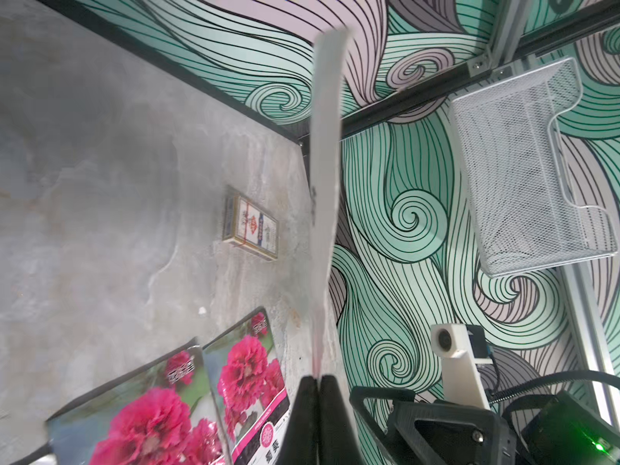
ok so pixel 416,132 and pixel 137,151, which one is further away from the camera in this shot pixel 416,132
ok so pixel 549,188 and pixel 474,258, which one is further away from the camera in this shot pixel 474,258
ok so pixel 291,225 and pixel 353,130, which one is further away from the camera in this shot pixel 353,130
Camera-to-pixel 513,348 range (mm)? about 470 millimeters
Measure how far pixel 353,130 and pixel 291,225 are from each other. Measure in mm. about 260 millimeters
